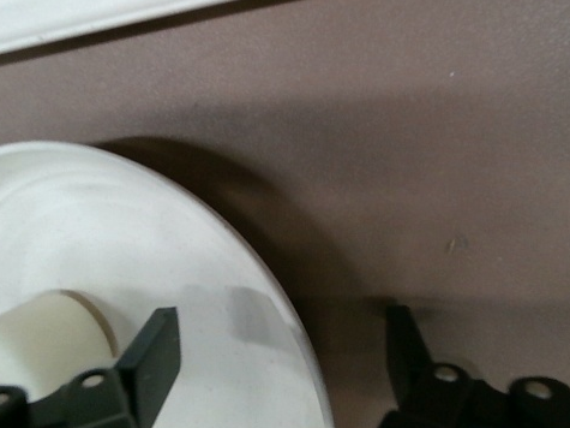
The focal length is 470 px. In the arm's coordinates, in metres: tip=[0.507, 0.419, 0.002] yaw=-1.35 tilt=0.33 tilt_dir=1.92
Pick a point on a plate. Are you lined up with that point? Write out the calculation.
Plate: at (28, 219)
Where the gripper would land: (281, 323)
Offset right in the image ≈ -0.113 m
Offset up in the image ≈ 0.030 m
Image right, in the arm's axes = (cos(yaw), sin(yaw)) = (cos(-1.35), sin(-1.35)) = (0.219, -0.976)
Image up, in the arm's axes = (-sin(yaw), cos(yaw)) = (0.976, 0.219)
Move = offset right * image right + offset up * image up = -0.113 * (0.219, -0.976) + 0.030 * (0.976, 0.219) = (0.005, 0.117) m
Target = tip + move = (0.507, 0.419) + (0.005, 0.117) = (0.512, 0.536) m
Length of the move = sqrt(0.005^2 + 0.117^2) = 0.117 m
Lined up (within 0.02 m)? 0.117 >= 0.02, so no
